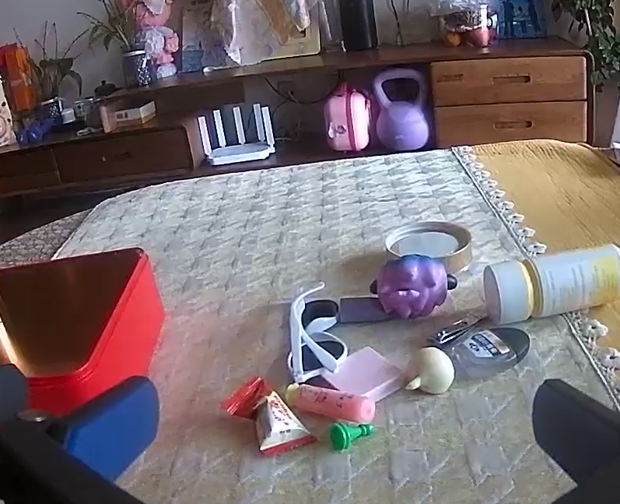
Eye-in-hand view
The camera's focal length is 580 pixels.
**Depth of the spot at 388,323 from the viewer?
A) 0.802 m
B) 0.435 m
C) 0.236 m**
B

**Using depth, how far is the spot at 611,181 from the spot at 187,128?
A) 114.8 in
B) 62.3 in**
B

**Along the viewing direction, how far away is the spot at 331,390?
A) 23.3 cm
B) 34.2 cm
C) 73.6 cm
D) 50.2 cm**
B

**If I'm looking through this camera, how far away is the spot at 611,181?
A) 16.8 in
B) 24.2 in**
B

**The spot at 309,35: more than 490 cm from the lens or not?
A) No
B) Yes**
A

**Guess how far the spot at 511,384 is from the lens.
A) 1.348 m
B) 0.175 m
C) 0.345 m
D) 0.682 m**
C

